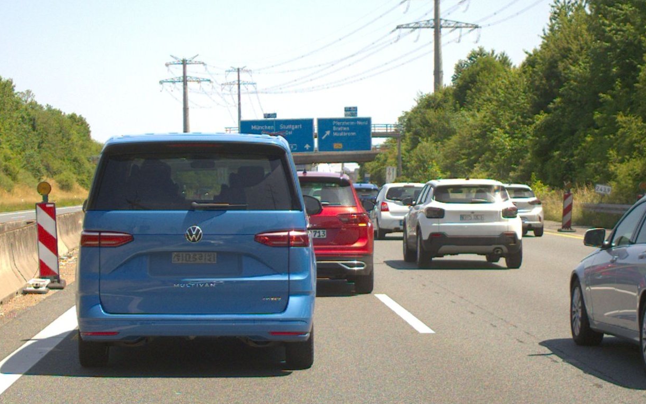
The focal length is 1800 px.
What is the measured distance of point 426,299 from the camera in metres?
23.1

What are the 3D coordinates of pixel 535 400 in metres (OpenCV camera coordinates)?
(1.46, 1.35, 12.46)

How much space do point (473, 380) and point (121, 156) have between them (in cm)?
318

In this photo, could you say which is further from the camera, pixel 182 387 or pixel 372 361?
pixel 372 361

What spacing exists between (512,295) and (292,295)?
33.8 feet

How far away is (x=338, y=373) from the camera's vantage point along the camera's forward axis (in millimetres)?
14176

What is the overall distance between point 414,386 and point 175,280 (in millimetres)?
1954

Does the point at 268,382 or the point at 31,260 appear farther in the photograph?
the point at 31,260

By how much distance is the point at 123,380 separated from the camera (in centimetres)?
1352

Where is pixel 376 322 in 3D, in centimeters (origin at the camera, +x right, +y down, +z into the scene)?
(57, 127, 1923)

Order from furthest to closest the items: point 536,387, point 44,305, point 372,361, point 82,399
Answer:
point 44,305, point 372,361, point 536,387, point 82,399

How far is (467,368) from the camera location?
14.5m

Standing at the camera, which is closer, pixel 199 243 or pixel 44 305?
pixel 199 243

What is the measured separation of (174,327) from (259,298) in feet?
2.21

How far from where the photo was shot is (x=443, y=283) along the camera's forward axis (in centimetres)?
2643

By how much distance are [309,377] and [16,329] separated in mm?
5144

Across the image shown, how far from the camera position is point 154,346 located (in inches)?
561

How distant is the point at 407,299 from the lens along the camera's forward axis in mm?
22551

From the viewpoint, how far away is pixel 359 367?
1487 centimetres

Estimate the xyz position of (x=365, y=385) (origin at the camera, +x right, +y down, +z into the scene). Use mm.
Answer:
(314, 1339, 13236)

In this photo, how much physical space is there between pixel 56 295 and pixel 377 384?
1066cm

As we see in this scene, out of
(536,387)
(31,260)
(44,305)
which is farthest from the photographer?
(31,260)

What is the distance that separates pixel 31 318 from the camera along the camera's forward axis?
19.6 m
